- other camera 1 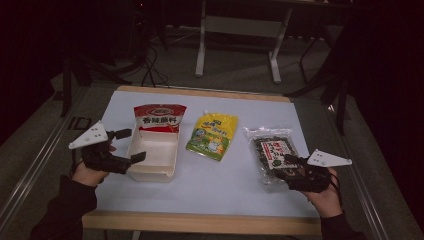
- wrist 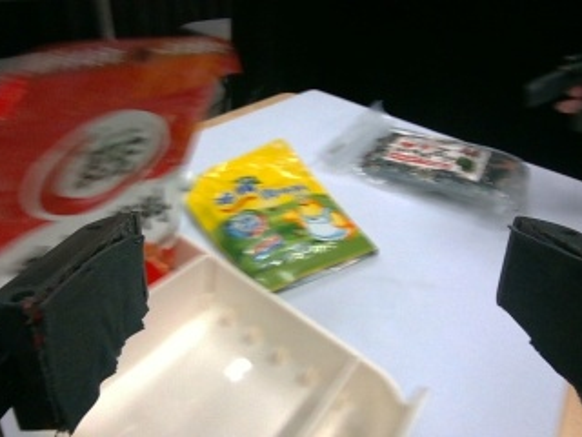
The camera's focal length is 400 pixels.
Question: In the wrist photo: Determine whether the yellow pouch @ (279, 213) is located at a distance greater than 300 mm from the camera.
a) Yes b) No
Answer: a

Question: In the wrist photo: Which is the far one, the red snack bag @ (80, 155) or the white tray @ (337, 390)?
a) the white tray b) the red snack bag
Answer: a

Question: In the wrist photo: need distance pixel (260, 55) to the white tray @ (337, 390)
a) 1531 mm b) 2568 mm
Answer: a

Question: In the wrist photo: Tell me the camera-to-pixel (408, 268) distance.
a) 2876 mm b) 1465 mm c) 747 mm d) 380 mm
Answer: d

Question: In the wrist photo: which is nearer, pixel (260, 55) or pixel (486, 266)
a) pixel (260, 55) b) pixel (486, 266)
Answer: b

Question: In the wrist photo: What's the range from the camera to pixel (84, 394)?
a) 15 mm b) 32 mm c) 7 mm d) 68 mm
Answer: d

